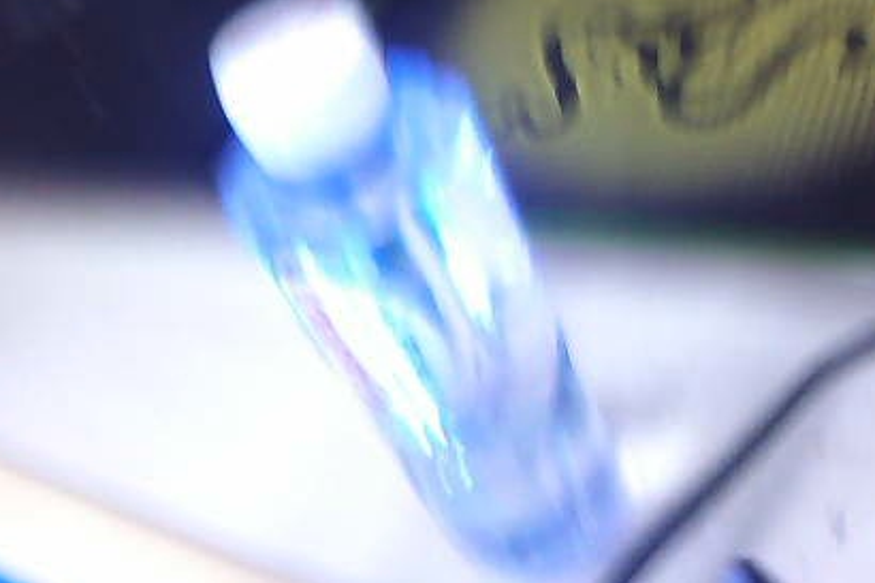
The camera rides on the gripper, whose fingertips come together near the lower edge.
Operator: Need the left-right offset of the white cap near (295, 62) wrt the fingertips. Roughly is fine.
Robot: 19 mm left
Operator: what is distance of the white cap near (295, 62) to the camera
Roughly is fine.
Robot: 178 mm
Operator: up or down, gripper frame, gripper line to the white cap near (295, 62), how far
Roughly is fine.
Robot: 8 mm up
